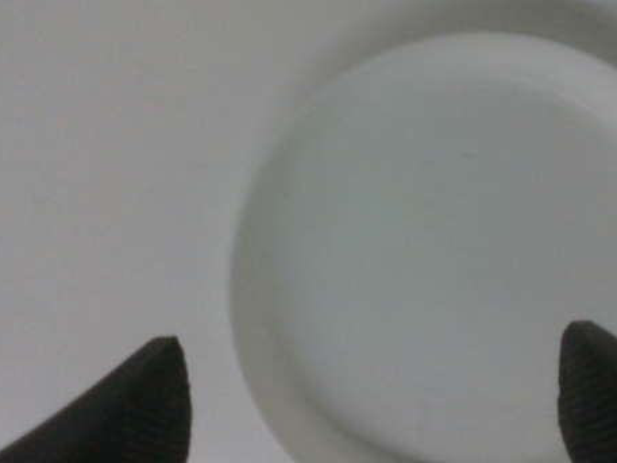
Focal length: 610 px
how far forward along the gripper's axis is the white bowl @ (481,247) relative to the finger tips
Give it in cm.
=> around 11.3 cm
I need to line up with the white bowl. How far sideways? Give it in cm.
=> 4.2 cm to the right
